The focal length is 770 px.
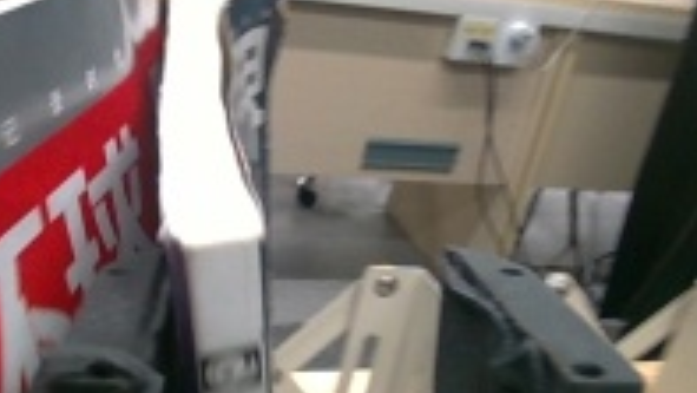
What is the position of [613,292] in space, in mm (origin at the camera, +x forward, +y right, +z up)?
(1741, 560, -210)

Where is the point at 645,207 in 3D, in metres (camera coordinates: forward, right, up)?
(1.661, 0.589, -0.027)

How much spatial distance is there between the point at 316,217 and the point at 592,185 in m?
0.76

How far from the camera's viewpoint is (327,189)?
2415 mm

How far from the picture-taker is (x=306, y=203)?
92.68 inches

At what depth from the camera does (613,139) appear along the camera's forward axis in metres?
1.88

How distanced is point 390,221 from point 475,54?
2.697 ft

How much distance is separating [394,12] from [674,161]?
611 millimetres

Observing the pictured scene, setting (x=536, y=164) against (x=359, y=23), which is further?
(x=536, y=164)

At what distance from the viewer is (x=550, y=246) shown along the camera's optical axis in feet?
7.46

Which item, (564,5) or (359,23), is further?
(564,5)

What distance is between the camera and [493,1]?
161.8 centimetres

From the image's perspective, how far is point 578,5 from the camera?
1.70 meters

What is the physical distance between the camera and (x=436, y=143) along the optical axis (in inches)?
67.87

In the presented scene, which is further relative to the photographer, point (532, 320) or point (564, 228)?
point (564, 228)

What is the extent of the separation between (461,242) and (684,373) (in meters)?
1.65

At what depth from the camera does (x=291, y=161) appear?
1.64 meters

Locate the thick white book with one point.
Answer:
[221, 359]
